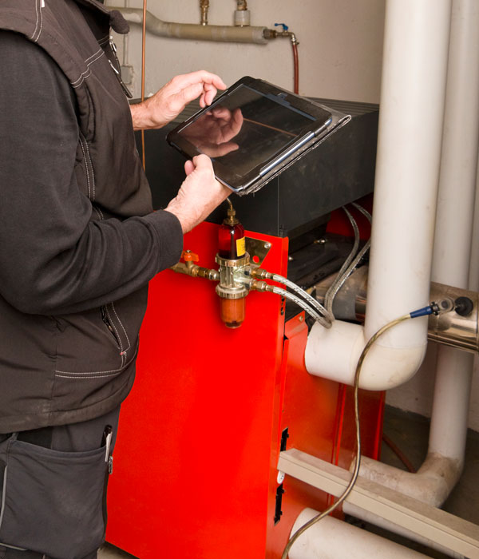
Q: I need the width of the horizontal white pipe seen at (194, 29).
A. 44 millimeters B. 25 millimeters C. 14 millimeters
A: A
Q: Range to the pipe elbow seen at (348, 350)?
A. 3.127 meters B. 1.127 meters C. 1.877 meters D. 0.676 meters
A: C
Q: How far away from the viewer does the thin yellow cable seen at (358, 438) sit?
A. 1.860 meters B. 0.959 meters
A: A
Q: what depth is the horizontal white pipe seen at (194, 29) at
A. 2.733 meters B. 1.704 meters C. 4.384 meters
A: A
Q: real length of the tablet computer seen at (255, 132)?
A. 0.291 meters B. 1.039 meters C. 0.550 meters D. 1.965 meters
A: A
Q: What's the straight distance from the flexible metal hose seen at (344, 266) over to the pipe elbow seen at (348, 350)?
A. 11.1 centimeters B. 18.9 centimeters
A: B
